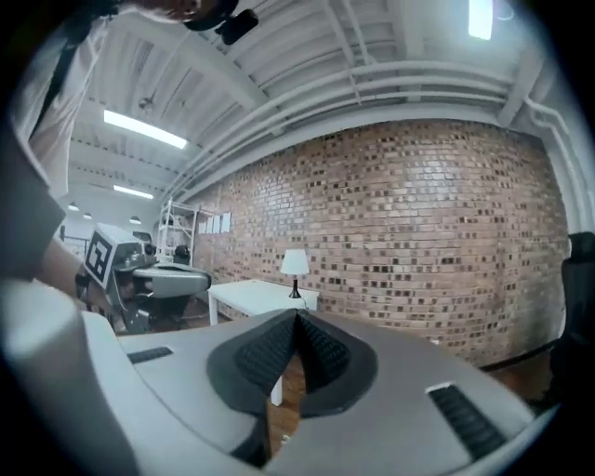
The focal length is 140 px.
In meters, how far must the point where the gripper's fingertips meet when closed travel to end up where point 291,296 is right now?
0.939

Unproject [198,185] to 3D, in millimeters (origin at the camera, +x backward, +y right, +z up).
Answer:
(-2657, -2250, 1143)

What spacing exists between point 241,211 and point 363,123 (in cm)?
172.7

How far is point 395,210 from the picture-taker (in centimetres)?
91.2

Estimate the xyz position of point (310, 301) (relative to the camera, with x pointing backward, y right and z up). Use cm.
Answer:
(-96.9, 8.9, -48.7)

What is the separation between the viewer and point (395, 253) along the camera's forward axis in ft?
2.909

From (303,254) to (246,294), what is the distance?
52.4 centimetres

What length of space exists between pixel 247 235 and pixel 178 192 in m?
3.159

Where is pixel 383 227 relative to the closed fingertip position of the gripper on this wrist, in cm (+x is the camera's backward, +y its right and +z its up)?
(-84.1, 64.8, 11.8)

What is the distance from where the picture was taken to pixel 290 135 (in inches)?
57.33

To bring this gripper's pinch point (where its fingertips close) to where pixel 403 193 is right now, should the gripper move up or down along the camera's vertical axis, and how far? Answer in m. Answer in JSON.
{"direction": "up", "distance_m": 0.373}

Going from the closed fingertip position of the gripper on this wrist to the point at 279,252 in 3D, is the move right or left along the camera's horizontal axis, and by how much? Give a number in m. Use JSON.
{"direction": "left", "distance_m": 0.180}

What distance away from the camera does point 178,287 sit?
0.131 m

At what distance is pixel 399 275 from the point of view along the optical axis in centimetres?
85.4

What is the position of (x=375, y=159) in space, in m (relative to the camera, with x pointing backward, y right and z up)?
(-1.008, 0.656, 0.651)

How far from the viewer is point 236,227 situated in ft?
5.804

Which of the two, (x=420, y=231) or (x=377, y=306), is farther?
(x=377, y=306)

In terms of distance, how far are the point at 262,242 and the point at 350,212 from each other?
0.954m

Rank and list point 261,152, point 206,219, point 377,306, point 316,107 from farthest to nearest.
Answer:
point 206,219
point 261,152
point 316,107
point 377,306

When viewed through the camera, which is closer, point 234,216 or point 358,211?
point 358,211

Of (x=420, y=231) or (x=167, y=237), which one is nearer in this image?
(x=420, y=231)

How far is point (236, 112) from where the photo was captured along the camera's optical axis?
4.551 feet

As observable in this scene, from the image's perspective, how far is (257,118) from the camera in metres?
1.423

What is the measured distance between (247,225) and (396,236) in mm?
1549

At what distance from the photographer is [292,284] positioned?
4.145 feet

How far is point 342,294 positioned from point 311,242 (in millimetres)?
509

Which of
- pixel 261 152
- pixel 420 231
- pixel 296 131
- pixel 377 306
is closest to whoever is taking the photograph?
pixel 420 231
